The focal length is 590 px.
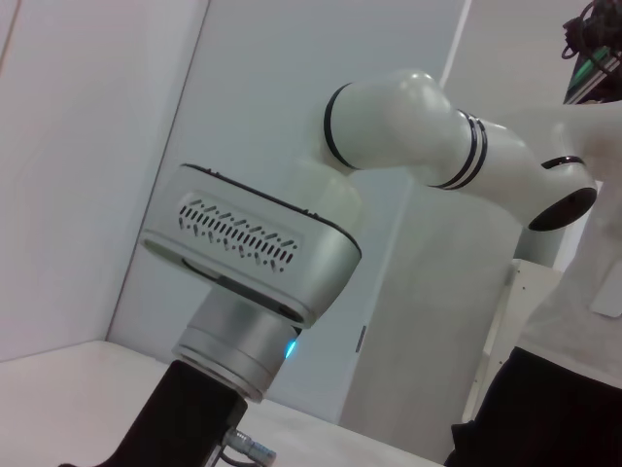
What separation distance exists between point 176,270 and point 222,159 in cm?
19.7

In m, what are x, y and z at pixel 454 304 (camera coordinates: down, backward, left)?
(0.226, -1.984, -0.499)

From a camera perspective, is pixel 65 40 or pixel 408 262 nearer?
pixel 65 40

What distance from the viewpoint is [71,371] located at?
0.776 m

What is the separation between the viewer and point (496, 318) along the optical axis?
1.999 meters

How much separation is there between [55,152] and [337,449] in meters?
0.524

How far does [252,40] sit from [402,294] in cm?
121.9

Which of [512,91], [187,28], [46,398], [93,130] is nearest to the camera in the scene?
[46,398]

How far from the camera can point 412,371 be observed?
6.529 feet

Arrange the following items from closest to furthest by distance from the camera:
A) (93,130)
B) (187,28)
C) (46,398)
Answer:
(46,398)
(93,130)
(187,28)

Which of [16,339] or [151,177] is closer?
[16,339]

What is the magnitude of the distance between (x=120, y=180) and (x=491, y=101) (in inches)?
53.65

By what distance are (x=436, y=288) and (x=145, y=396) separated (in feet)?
4.503

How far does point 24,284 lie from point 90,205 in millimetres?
145

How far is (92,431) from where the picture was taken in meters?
0.623

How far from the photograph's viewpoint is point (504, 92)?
1869 millimetres

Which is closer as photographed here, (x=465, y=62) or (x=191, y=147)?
(x=191, y=147)

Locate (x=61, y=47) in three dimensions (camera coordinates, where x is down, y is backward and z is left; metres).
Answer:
(-0.214, -0.676, 0.275)

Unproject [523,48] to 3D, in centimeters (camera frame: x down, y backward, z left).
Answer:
(-58.5, -185.6, -67.8)

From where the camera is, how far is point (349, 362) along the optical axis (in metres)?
0.930

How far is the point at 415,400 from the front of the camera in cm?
199.1

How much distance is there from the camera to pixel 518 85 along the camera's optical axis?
73.32 inches

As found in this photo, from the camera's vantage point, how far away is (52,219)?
75.0 centimetres
